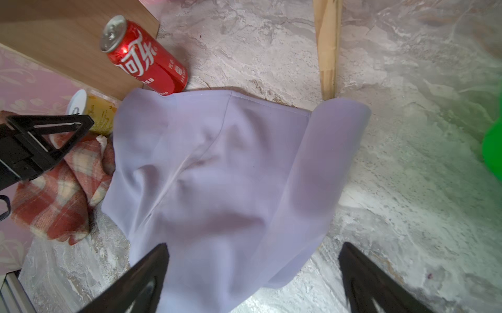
the red cola can depth from viewpoint - 9 inches
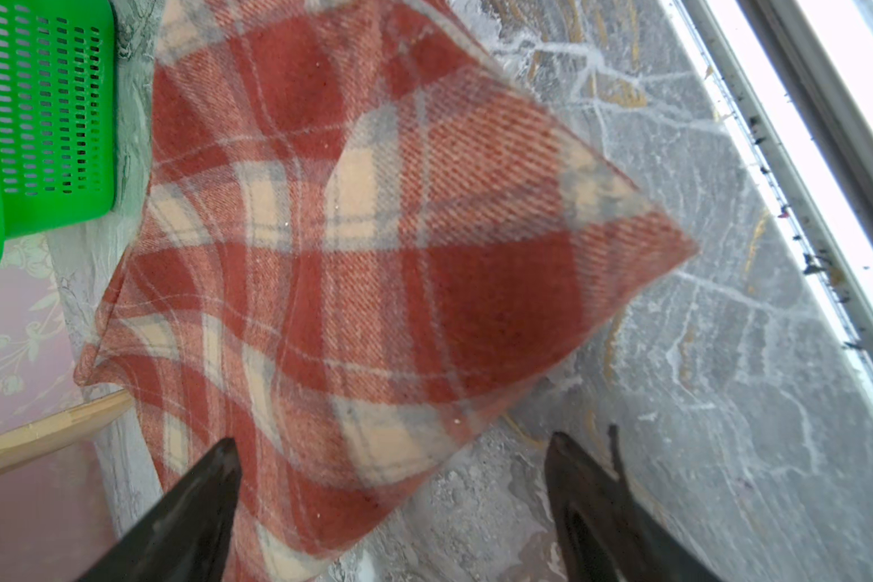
the green basket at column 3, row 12 depth from viewpoint - 11 inches
